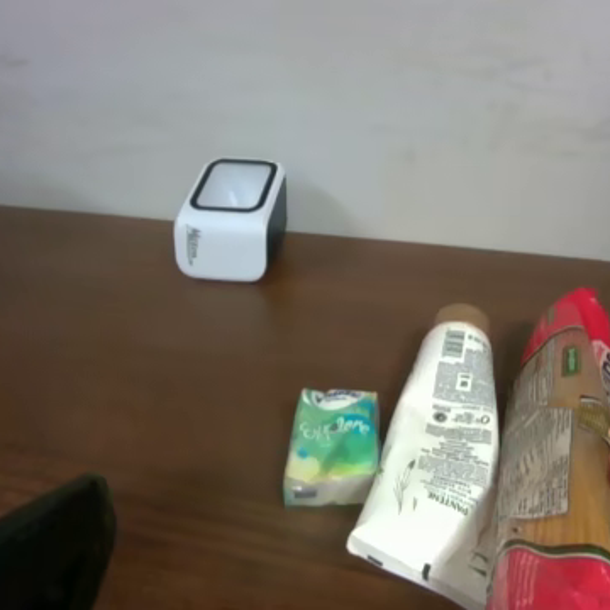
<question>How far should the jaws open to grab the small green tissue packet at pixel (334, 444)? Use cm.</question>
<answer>4.9 cm</answer>
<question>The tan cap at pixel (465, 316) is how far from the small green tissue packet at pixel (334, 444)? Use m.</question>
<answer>0.140 m</answer>
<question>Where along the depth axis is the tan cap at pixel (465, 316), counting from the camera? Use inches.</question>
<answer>15.4 in</answer>
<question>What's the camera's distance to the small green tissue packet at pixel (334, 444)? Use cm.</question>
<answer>30.4 cm</answer>
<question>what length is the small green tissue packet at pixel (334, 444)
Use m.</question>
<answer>0.070 m</answer>
